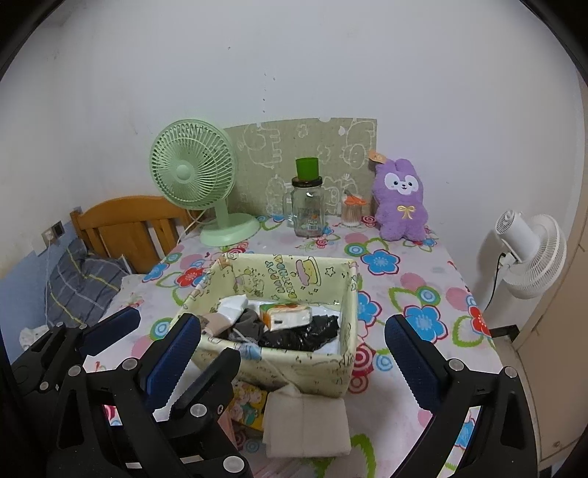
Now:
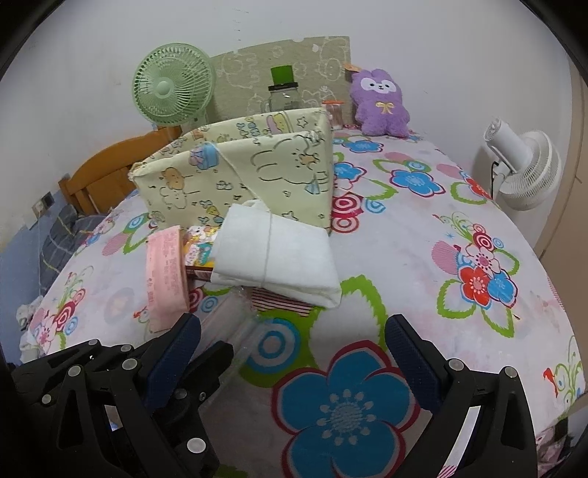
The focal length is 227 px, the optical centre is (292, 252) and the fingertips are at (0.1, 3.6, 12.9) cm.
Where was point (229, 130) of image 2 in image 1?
[257, 265]
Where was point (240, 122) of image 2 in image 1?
[268, 260]
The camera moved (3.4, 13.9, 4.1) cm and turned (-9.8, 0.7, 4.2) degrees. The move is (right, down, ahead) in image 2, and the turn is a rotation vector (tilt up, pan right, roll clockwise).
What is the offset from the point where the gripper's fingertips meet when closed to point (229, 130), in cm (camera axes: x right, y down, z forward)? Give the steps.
In image 1: (257, 265)
Lens distortion: too large to triangulate
Depth ≈ 27.5 cm
Right of the camera ≈ -8.8 cm
Down from the camera ≈ -17.0 cm
Offset = (right, down, depth) - fingertips = (-8.8, -17.0, 27.5) - (0.1, 3.6, 12.9) = (-8.9, -20.6, 14.6) cm
Between the fingers? no
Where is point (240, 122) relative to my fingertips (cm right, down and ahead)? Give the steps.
In image 1: (268, 260)
Lens distortion: too large to triangulate
Depth ≈ 26.8 cm
Right of the camera ≈ -7.1 cm
Down from the camera ≈ -17.7 cm
Offset = (right, down, depth) - fingertips = (-7.1, -17.7, 26.8) - (0.1, 3.6, 12.9) = (-7.2, -21.3, 13.9) cm
Between the fingers? no
